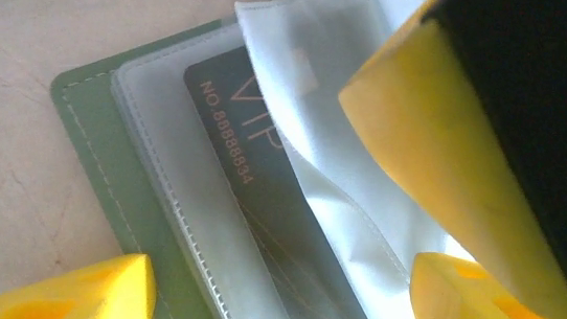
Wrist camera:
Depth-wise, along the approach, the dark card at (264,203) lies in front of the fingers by 16 millimetres.
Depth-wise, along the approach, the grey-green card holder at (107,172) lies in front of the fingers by 15 millimetres.
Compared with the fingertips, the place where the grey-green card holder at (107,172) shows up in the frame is higher.
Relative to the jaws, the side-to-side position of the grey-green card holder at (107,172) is 42 millimetres to the left.
